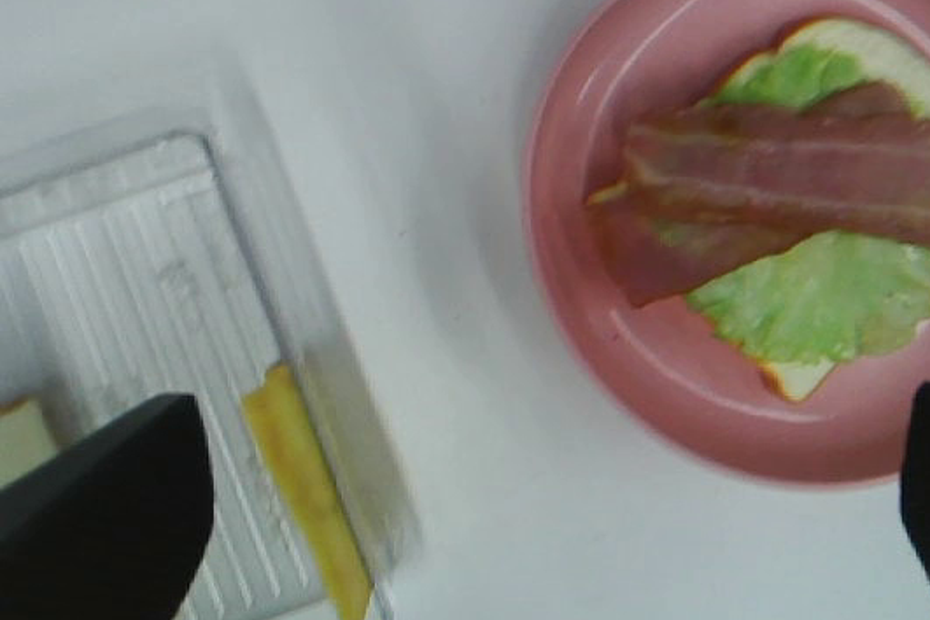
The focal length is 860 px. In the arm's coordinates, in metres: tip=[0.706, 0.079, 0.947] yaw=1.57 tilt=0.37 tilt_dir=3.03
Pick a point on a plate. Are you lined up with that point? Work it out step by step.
Plate: pixel (718, 2)
Spot straight below the gripper: (520, 305)
Gap right in the image ≈ 0.074 m
Gap up in the image ≈ 0.120 m
Image right, in the arm's axes = (cos(yaw), sin(yaw)) = (cos(1.57), sin(1.57)) = (0.001, 1.000)
Image up, in the arm's axes = (-sin(yaw), cos(yaw)) = (-1.000, 0.001)
Move = gap right * image right + gap up * image up = 0.074 * (0.001, 1.000) + 0.120 * (-1.000, 0.001) = (-0.120, 0.074) m
New position = tip + move = (0.706, 0.079) + (-0.120, 0.074) = (0.586, 0.153) m
Distance to move = sqrt((-0.120)^2 + 0.074^2) = 0.141 m
Lined up (within 0.02 m)? 0.141 >= 0.02, so no
